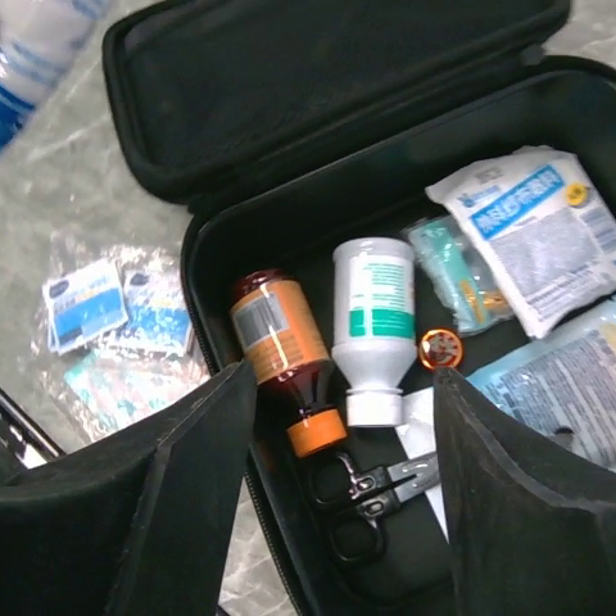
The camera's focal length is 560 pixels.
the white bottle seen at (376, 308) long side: 10.0 cm
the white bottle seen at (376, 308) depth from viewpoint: 29.2 cm
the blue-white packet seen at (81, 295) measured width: 5.0 cm
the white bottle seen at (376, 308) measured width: 4.2 cm
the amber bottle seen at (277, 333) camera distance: 29.2 cm
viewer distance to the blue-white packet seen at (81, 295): 35.7 cm
